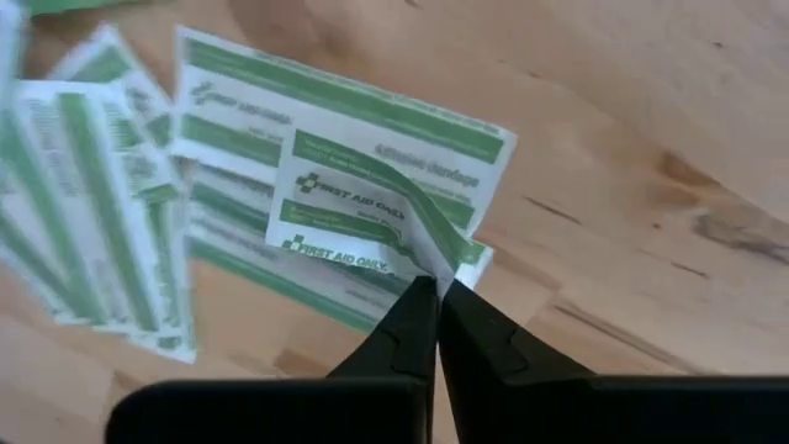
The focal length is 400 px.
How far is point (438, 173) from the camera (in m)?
0.108
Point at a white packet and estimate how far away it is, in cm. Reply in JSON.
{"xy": [248, 94], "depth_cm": 10.6}
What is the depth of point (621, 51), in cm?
8.9
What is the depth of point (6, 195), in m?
0.127
